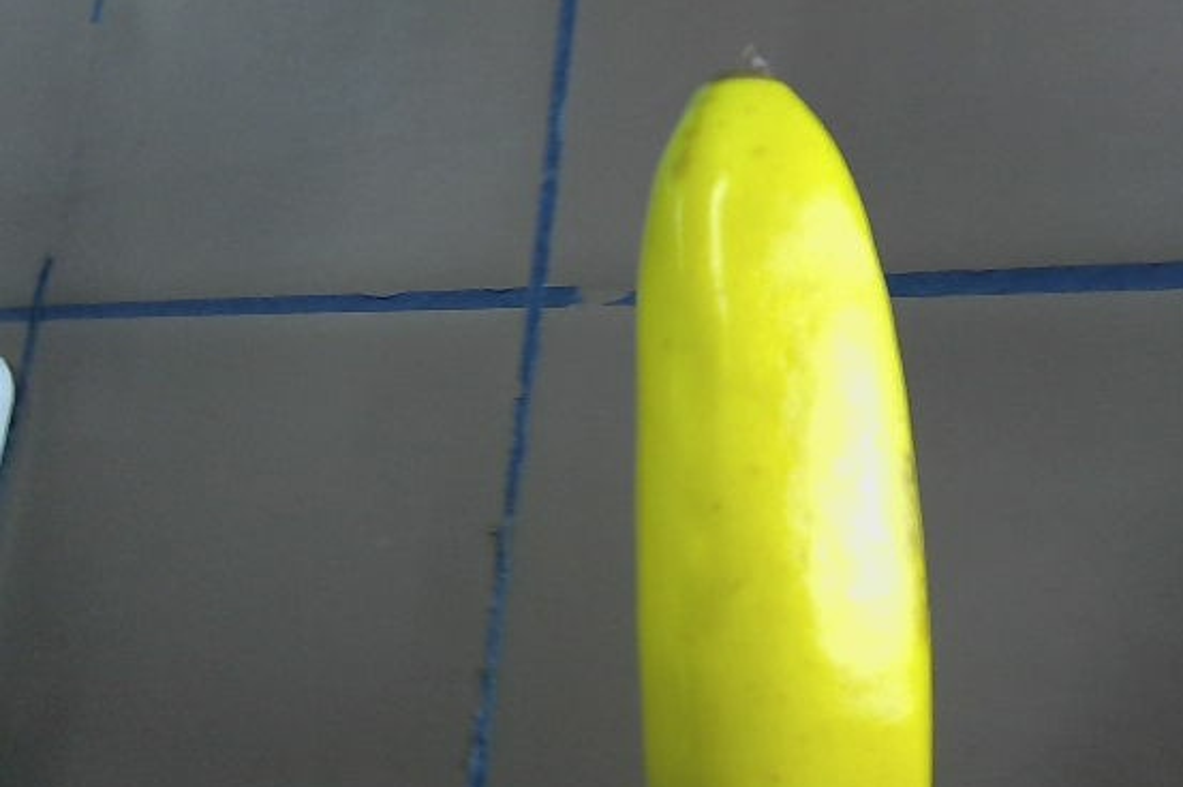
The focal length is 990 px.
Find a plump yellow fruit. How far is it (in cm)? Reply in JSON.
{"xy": [781, 584], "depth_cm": 10.9}
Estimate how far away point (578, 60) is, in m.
0.484
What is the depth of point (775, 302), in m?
0.115
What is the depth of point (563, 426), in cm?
44.9
